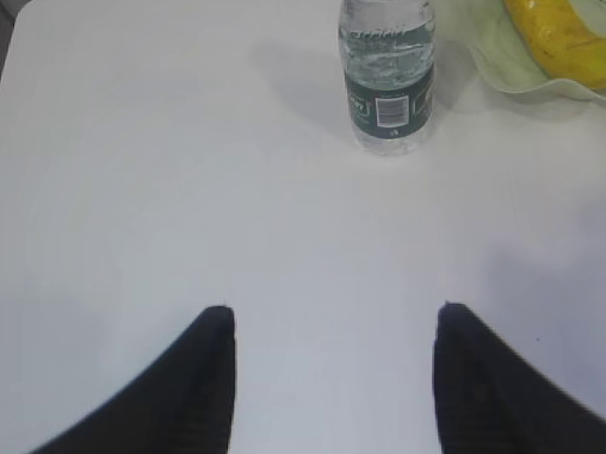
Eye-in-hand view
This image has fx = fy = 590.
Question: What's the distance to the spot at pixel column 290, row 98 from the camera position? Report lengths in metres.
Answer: The spot at pixel column 290, row 98 sits about 0.461 metres away.

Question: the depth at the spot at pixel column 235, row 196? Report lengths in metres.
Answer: The spot at pixel column 235, row 196 sits about 0.428 metres away.

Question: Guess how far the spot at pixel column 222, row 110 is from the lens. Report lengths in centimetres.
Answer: I'd say 46.7 centimetres.

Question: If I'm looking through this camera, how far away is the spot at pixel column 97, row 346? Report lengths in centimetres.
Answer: I'd say 39.4 centimetres.

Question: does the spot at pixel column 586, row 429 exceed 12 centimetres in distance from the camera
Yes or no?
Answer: no

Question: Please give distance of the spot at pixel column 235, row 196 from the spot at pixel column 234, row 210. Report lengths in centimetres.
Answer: My estimate is 1.2 centimetres.

